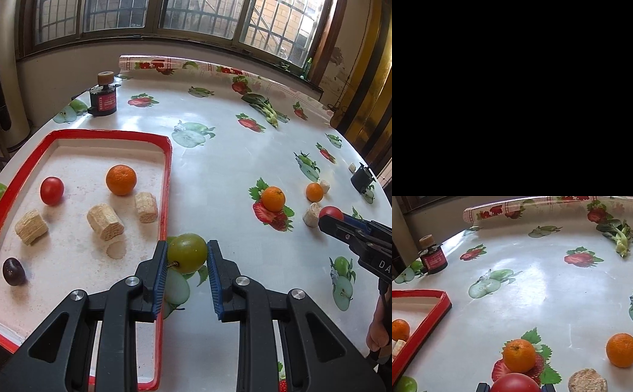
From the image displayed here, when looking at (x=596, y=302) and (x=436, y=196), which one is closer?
(x=596, y=302)

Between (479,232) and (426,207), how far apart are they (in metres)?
1.500

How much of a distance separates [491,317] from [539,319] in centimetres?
7.0

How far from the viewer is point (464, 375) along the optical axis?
0.216 m

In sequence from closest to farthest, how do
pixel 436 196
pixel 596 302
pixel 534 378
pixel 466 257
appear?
pixel 534 378 → pixel 596 302 → pixel 466 257 → pixel 436 196

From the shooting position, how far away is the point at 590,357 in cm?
20.0

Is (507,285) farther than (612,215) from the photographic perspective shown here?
No

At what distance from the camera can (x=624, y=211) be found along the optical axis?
493 mm

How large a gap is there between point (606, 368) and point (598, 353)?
2.1cm

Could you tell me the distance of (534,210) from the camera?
577mm

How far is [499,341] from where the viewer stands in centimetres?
24.8

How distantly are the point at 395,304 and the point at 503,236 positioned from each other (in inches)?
13.40

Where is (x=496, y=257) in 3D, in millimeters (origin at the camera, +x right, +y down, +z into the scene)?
(-37, -82, 453)

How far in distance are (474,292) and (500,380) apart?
261mm

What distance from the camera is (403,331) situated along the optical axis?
0.277 m

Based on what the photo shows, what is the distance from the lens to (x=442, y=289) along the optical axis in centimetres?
39.8

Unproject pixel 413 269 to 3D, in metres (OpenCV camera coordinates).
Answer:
(-0.262, -0.076, 0.500)

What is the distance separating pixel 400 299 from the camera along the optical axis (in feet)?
1.286

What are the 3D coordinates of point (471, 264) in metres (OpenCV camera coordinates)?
(-0.093, -0.071, 0.460)

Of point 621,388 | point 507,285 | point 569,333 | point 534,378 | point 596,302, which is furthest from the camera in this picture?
point 507,285

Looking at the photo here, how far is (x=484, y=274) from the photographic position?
40.3 cm

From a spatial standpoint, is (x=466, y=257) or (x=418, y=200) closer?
(x=466, y=257)

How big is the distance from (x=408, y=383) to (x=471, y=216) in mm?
539
